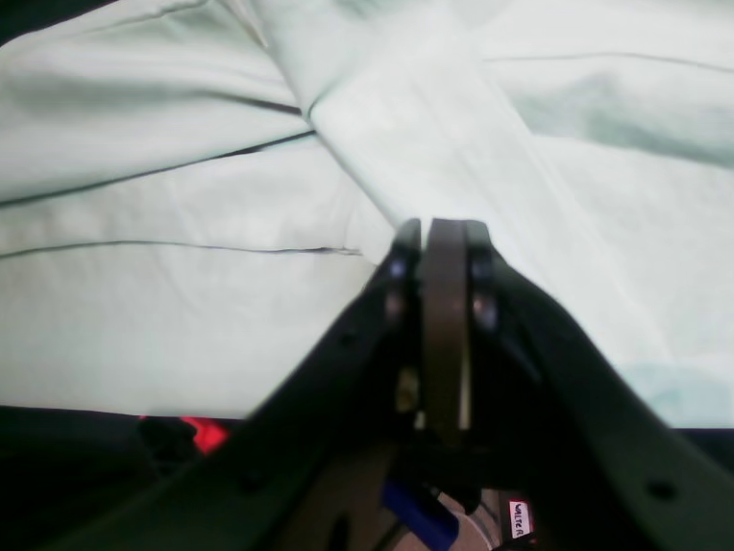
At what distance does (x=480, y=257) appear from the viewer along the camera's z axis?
9.8 centimetres

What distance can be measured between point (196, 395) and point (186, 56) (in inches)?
6.08

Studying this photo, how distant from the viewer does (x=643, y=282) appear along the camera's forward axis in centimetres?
17.2

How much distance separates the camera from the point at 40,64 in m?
0.278

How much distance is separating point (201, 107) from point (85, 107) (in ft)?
0.213

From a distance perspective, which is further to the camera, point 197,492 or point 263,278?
point 263,278

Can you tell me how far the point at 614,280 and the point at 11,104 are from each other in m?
0.297

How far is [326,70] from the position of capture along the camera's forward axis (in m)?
0.215

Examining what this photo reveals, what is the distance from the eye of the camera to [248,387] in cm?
25.5

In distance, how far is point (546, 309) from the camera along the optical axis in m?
0.086

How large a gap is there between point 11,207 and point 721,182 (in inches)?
13.29

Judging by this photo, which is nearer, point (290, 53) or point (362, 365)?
point (362, 365)

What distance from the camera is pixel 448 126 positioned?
19.6cm

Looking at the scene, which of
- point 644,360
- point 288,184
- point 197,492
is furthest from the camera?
point 288,184

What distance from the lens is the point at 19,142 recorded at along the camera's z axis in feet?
0.977

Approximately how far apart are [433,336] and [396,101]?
136 millimetres

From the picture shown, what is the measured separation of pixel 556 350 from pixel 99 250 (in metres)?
0.266

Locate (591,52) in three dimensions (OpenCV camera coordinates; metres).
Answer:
(0.077, -0.076, 0.173)

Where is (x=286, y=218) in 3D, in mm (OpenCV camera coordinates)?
(-33, -24, 235)

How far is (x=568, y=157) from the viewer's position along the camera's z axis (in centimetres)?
18.0

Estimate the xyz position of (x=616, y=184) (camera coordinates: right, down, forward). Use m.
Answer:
(0.087, -0.032, 0.173)

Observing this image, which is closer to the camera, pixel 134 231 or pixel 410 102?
pixel 410 102

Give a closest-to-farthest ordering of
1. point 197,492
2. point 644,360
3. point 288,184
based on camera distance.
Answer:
point 197,492
point 644,360
point 288,184
